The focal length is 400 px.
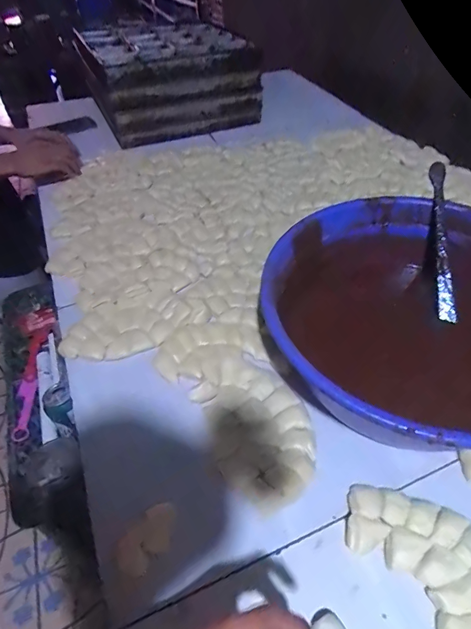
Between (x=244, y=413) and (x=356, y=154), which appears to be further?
(x=356, y=154)

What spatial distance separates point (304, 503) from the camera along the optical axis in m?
0.48

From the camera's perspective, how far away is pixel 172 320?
67.4 centimetres

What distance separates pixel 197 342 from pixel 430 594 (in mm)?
427

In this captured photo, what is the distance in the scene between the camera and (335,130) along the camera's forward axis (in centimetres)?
113.9

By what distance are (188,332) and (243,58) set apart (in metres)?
0.88

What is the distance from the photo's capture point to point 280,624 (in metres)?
0.28

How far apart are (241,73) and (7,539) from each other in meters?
1.65

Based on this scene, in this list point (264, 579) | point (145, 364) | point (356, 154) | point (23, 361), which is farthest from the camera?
point (356, 154)

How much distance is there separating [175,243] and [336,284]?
1.103 feet

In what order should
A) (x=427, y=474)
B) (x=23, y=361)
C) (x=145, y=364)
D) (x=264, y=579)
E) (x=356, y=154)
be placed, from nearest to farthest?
(x=264, y=579) → (x=427, y=474) → (x=145, y=364) → (x=23, y=361) → (x=356, y=154)

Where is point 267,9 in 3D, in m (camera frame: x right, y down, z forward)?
(0.089, -0.860, 1.119)

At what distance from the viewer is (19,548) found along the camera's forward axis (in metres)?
1.30

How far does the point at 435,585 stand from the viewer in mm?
416

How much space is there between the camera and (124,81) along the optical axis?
101.9 cm

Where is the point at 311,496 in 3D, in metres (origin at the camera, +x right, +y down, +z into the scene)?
(0.094, 0.224, 0.487)

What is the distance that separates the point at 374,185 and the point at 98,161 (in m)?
0.71

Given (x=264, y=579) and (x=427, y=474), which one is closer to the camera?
(x=264, y=579)

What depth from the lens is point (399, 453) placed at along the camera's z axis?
52.1 centimetres

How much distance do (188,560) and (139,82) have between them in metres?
1.09

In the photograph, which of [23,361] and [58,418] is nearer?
[58,418]

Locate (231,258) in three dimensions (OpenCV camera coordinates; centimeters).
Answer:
(-0.8, -11.2, 79.3)

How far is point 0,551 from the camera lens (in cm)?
131.8
